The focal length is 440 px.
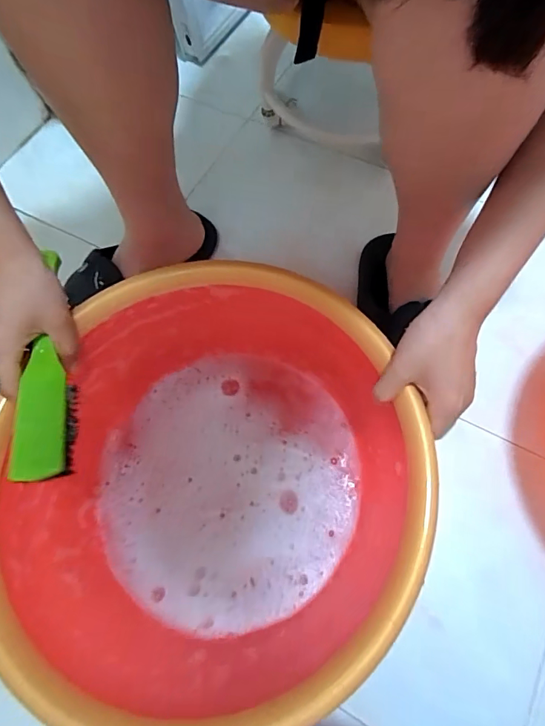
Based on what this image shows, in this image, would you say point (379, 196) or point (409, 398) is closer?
point (409, 398)

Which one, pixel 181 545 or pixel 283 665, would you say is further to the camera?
pixel 181 545

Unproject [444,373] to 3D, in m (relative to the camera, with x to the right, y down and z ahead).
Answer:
(0.138, 0.008, 0.344)

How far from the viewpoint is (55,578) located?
0.401 m

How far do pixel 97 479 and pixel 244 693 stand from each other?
25.4 cm

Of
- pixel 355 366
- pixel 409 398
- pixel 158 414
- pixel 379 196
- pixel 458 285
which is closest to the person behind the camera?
pixel 458 285

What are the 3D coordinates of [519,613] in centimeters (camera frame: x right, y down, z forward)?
(23.8, 23.9, 41.8)

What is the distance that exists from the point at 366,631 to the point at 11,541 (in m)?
0.290

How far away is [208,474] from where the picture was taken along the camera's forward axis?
0.480 metres

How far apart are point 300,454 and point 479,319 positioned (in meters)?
0.233

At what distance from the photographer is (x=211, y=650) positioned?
1.323 ft

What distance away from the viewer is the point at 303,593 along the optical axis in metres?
0.428

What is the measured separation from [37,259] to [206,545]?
31.1 cm

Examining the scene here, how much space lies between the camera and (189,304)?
46.3 centimetres

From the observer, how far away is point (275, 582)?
435 millimetres

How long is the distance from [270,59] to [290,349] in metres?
0.412

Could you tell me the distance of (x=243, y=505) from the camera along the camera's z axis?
0.465 meters

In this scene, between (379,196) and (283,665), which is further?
(379,196)

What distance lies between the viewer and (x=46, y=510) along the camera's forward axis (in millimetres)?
426

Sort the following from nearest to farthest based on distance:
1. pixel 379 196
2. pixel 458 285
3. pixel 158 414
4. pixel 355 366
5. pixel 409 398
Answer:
1. pixel 458 285
2. pixel 409 398
3. pixel 355 366
4. pixel 158 414
5. pixel 379 196

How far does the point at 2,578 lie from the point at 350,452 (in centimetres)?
32.0

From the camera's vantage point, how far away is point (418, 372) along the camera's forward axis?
348mm

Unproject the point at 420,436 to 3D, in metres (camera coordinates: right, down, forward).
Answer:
(0.121, 0.059, 0.353)
